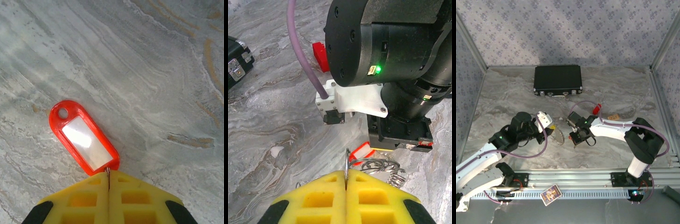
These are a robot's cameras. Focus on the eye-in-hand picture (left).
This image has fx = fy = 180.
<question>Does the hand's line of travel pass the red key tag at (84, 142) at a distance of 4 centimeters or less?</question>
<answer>yep</answer>
